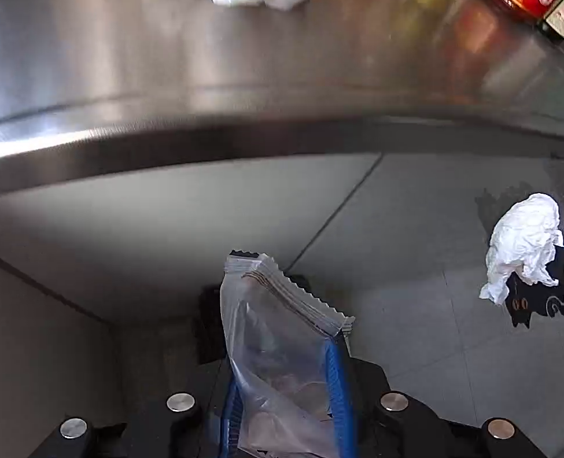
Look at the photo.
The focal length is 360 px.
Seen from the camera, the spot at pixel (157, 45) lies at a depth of 15.9 cm.
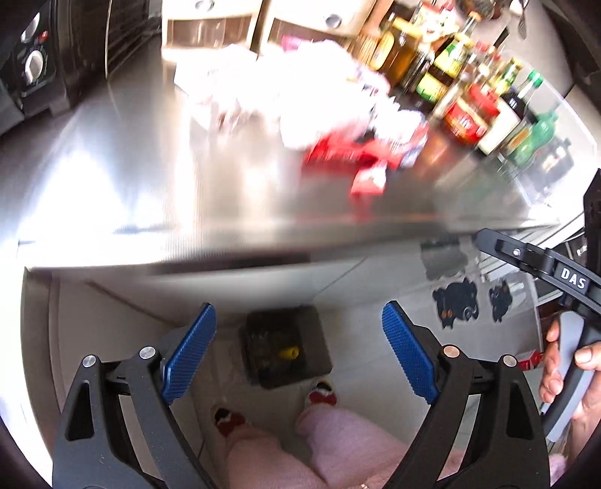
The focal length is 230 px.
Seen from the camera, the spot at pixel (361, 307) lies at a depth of 101.7 cm.
